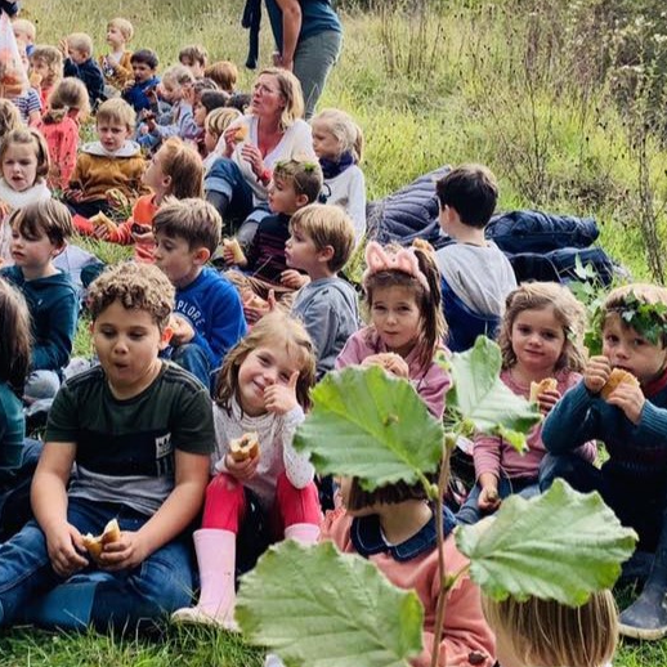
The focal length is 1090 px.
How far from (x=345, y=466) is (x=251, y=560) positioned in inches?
119

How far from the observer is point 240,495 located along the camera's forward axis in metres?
3.54

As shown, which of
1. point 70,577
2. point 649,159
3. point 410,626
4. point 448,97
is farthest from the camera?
point 448,97

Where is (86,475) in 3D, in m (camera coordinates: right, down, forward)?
(-0.81, 0.47, 3.56)

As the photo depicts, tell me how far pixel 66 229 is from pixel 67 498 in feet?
4.79

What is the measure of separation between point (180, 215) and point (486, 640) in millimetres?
2299

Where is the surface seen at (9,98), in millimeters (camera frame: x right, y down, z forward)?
(-2162, -1569, 7048)

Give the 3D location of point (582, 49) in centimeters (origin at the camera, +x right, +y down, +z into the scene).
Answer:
(228, -262, 1014)

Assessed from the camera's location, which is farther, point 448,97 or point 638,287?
point 448,97

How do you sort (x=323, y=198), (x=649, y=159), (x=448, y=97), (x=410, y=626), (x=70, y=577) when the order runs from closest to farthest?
(x=410, y=626), (x=70, y=577), (x=323, y=198), (x=649, y=159), (x=448, y=97)

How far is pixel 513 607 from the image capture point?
2224 mm

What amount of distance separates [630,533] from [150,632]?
282 cm

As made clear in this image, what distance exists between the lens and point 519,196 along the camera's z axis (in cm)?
742

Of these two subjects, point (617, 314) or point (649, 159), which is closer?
point (617, 314)

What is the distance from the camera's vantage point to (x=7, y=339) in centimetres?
359

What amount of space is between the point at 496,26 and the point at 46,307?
8067 millimetres

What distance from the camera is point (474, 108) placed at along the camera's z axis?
31.3ft

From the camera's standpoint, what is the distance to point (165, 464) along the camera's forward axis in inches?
141

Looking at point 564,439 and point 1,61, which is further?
point 1,61

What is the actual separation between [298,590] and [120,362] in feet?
9.86

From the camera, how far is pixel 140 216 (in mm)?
6259

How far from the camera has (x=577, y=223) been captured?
231 inches

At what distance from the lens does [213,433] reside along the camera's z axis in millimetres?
3561
